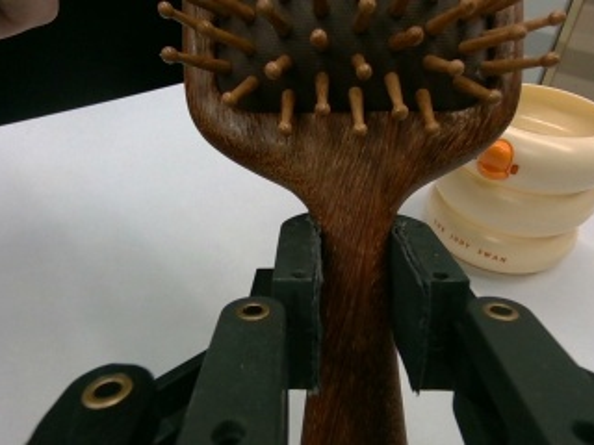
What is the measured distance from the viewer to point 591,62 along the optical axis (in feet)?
3.89

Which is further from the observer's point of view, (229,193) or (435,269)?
(229,193)

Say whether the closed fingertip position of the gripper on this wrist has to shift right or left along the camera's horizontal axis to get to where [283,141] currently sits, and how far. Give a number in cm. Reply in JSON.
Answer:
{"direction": "left", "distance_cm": 1.7}

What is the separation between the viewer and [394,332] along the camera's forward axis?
0.08 m

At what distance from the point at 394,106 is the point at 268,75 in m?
0.03

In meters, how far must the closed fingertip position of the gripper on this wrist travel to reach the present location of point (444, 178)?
0.17

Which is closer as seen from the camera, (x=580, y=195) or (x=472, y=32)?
(x=472, y=32)

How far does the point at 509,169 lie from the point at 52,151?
388 mm

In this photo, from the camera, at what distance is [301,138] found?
0.08 metres

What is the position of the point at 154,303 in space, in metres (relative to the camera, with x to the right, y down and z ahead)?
(-0.086, 0.049, 0.248)

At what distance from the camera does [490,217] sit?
0.773 feet

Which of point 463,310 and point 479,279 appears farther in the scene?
point 479,279

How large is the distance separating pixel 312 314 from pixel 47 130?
0.45m

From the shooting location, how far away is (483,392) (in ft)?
0.20

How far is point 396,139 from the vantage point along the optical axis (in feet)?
0.27

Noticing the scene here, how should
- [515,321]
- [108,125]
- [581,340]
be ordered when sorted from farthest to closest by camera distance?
[108,125] > [581,340] > [515,321]

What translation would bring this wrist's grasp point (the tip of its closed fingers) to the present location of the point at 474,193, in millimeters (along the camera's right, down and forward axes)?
(92, -24, 125)

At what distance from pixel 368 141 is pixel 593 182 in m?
0.20

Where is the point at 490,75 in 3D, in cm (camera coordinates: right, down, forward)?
(3.9, -3.0, 7.9)

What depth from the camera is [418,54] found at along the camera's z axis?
0.256 ft

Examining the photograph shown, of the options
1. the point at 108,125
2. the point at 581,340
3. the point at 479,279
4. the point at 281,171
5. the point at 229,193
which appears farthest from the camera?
the point at 108,125

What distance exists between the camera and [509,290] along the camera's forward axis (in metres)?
0.25

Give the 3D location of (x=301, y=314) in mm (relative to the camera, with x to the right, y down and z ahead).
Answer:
(1, 16, 70)

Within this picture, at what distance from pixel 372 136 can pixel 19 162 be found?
39.4cm

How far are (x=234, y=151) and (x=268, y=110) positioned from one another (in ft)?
0.04

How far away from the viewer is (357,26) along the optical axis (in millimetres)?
76

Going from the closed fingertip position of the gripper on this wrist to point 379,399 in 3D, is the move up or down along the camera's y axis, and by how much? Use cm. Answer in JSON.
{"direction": "down", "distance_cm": 3.0}
